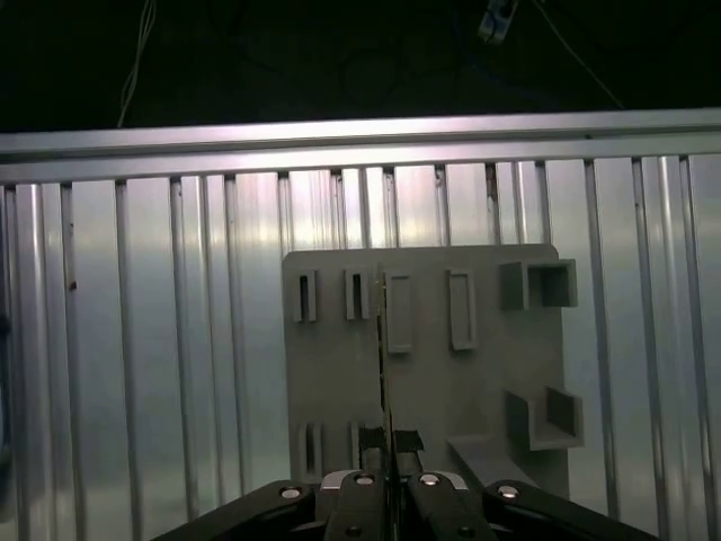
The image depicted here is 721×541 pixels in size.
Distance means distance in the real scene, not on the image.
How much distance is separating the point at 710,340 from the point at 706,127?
170 millimetres

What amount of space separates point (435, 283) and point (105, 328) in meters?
0.244

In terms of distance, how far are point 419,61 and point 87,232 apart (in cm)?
105.1

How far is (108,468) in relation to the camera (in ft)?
1.054

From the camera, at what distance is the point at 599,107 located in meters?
1.195

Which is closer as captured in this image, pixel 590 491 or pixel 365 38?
pixel 590 491

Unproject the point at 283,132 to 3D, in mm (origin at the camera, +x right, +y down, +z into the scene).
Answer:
(-57, -109, 335)

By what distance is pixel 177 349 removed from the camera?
1.070 feet

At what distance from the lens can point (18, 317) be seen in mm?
321

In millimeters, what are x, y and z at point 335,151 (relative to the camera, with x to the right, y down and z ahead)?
(-18, -95, 338)

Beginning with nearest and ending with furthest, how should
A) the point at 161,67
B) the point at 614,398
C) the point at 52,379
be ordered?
the point at 52,379, the point at 614,398, the point at 161,67

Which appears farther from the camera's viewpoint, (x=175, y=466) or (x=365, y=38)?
(x=365, y=38)

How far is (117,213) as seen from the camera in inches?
12.97

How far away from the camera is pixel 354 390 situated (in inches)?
12.75

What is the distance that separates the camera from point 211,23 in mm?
1135

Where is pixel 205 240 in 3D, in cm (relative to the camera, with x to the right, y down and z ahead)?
(-11.4, -2.7, 33.3)

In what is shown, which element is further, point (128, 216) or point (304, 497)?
point (128, 216)

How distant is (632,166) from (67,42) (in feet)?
4.362

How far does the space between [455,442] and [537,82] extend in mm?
1146

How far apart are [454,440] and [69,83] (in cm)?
127.8

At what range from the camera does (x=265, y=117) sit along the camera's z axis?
1130mm

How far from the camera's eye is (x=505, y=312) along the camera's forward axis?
33.2cm

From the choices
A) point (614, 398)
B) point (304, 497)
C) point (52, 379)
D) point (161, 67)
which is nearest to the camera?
point (304, 497)
